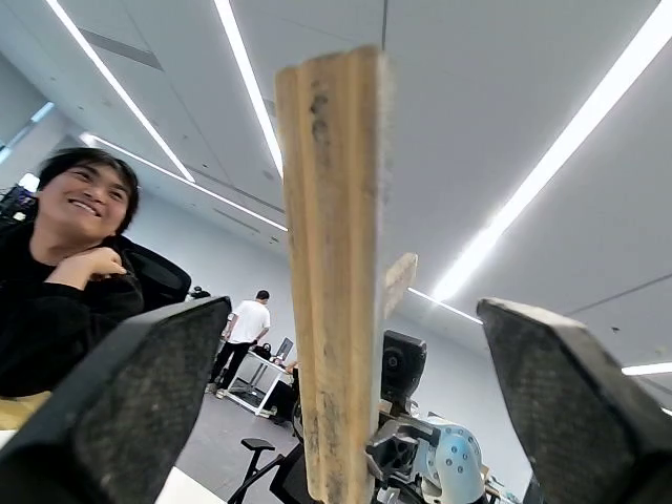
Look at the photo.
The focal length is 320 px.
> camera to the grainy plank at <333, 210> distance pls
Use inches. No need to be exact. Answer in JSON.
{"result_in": 4}
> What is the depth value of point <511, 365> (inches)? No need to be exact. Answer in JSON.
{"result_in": 3}
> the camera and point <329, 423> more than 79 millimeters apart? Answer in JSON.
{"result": true}
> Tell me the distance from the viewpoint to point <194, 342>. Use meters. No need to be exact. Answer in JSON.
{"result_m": 0.07}
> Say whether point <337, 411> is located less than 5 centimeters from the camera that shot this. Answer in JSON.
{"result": false}
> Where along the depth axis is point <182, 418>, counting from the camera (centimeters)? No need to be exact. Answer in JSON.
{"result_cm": 7}
